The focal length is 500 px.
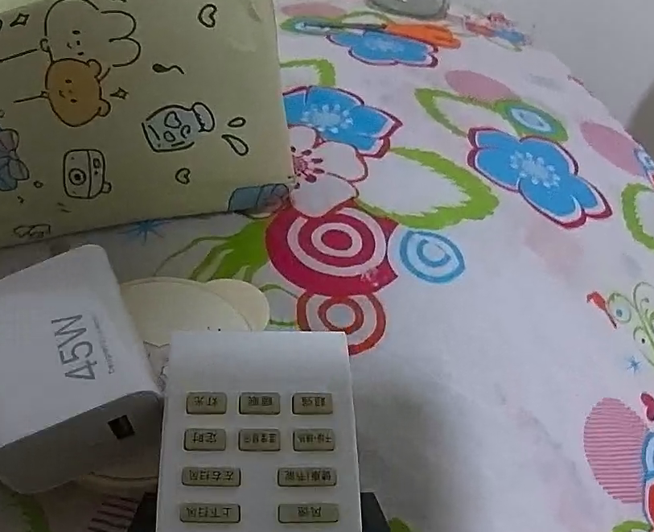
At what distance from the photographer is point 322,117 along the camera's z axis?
0.849 ft

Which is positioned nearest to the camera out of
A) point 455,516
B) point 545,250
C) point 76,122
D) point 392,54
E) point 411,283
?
point 455,516

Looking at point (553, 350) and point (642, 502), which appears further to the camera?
point (553, 350)

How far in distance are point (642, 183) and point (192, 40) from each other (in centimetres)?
26.5

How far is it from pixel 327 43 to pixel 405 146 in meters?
0.156

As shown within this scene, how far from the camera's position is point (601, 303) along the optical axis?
0.595 feet

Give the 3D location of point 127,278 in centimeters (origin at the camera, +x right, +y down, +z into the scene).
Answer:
(-7.1, 0.2, 16.9)

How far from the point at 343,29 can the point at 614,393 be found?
0.340m

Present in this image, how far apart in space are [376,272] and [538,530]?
0.103 metres

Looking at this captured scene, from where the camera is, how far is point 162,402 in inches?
4.16

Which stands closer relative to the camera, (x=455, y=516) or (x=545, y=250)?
(x=455, y=516)

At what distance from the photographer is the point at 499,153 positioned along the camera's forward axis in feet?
0.829

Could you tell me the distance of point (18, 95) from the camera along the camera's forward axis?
0.131 meters

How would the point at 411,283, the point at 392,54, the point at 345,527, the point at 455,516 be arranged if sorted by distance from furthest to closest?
1. the point at 392,54
2. the point at 411,283
3. the point at 455,516
4. the point at 345,527

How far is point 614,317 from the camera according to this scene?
177 mm

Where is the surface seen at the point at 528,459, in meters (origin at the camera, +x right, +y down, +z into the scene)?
(0.062, 0.054, 0.132)

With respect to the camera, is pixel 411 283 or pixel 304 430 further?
pixel 411 283

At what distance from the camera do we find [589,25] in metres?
0.559

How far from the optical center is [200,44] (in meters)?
0.139

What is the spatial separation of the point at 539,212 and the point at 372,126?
0.312 feet

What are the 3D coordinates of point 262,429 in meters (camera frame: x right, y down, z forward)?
(-0.013, 0.035, 0.100)

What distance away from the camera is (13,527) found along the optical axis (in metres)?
0.102

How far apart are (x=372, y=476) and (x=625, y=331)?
0.403 ft
